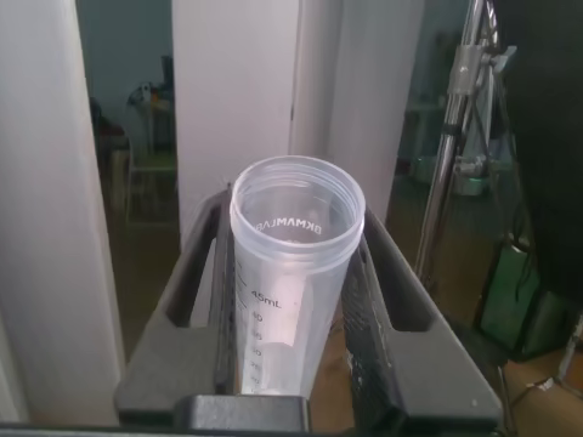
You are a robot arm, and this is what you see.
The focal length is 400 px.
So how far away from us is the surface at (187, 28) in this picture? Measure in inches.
43.3 inches, roughly.

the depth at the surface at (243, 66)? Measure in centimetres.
Somewhere near 120.7 centimetres.

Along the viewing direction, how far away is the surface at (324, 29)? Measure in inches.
56.6 inches or so.

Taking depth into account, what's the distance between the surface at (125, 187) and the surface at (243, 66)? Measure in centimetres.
Roughly 183.3 centimetres.

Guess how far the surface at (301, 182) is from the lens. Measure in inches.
4.8 inches, roughly.

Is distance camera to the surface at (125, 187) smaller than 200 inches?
yes

